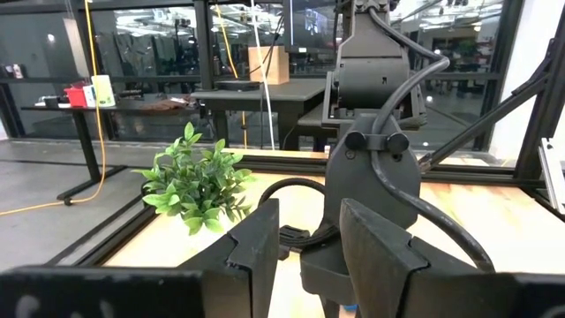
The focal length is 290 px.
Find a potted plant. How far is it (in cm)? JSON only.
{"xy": [196, 184], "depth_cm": 39.3}
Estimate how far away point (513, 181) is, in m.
0.611
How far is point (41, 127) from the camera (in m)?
3.991
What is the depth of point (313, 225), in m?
0.495
